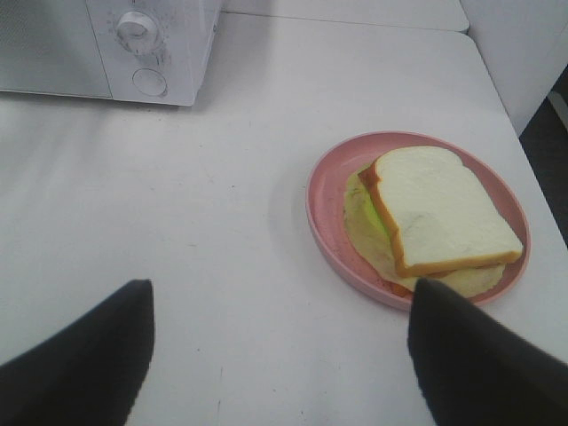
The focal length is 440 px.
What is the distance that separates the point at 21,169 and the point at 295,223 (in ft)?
0.94

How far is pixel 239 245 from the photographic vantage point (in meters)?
0.42

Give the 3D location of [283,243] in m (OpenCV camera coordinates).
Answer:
(0.000, 0.046, 0.422)

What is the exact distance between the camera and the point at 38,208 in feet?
1.41

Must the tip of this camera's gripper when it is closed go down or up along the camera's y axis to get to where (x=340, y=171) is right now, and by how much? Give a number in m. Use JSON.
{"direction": "up", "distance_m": 0.057}

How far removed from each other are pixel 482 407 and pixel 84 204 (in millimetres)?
421

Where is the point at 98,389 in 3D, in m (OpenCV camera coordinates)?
(-0.036, 0.037, 0.086)

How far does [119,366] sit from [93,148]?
432 millimetres

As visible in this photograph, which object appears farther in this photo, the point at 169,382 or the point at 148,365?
the point at 169,382

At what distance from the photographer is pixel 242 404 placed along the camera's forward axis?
0.33m

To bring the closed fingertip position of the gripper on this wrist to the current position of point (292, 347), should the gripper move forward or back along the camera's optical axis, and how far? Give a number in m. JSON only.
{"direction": "forward", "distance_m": 0.238}

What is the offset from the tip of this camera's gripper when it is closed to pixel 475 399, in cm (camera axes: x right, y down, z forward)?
(3.7, 0.9, -3.3)

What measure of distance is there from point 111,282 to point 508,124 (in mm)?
493

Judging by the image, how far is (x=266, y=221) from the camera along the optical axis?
1.432ft

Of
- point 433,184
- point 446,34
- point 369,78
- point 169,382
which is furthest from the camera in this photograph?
point 446,34

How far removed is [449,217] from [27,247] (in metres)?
0.38

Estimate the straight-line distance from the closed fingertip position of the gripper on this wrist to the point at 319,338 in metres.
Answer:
0.26

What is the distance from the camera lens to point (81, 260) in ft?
1.30

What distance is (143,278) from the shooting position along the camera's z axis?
0.39 metres

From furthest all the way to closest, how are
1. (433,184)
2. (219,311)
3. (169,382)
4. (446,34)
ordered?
(446,34), (433,184), (219,311), (169,382)

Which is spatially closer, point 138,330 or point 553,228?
point 138,330

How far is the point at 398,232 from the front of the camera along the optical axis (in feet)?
1.23

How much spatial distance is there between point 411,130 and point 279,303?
283 millimetres

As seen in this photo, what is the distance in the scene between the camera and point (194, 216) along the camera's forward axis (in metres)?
0.43

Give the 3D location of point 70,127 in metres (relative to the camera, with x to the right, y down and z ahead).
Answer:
(-0.239, -0.077, 0.501)

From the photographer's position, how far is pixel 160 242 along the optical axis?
0.41m

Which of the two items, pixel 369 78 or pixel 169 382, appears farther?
pixel 369 78
